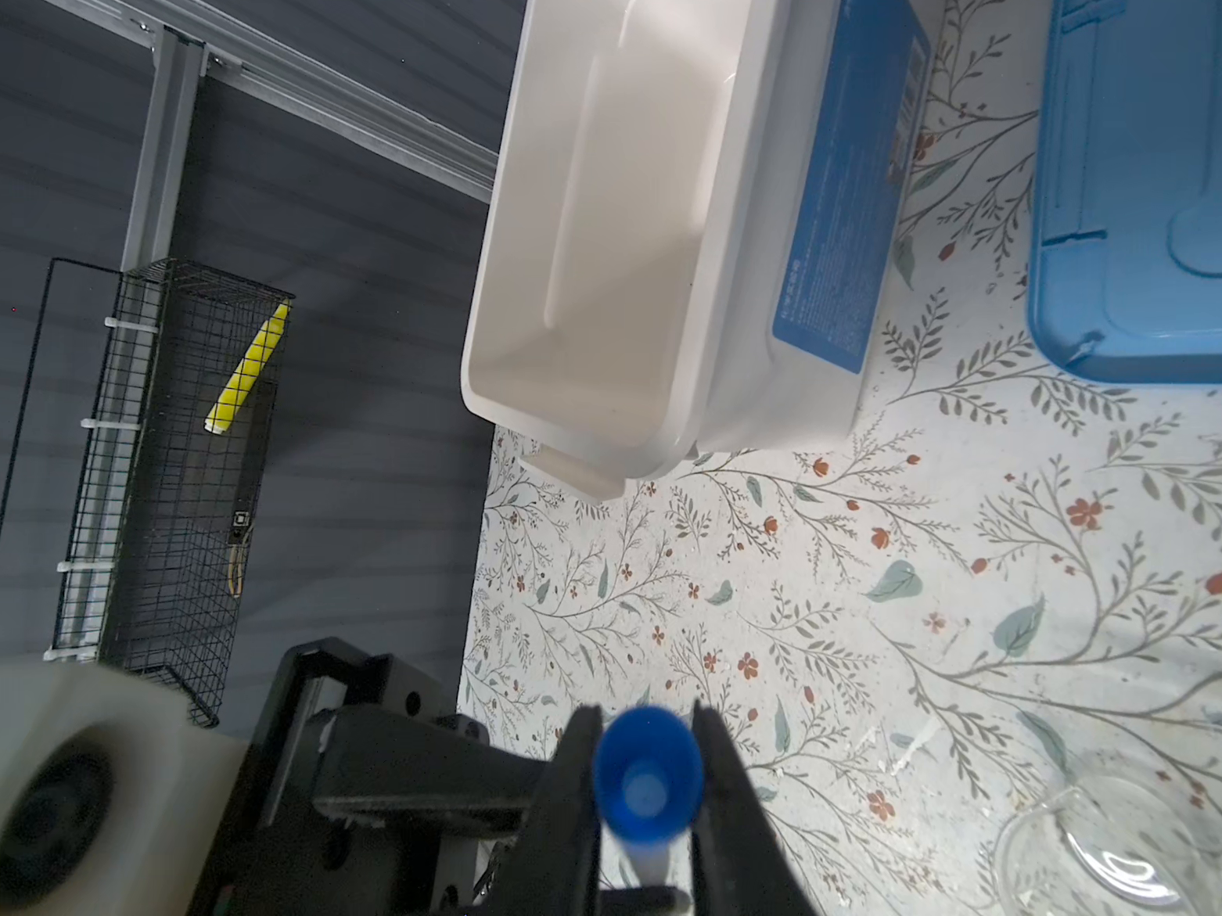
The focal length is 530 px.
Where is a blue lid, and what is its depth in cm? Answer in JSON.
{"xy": [646, 764], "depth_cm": 7.3}
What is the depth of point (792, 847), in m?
0.33
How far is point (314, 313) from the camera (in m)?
0.61
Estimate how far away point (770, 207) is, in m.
0.22
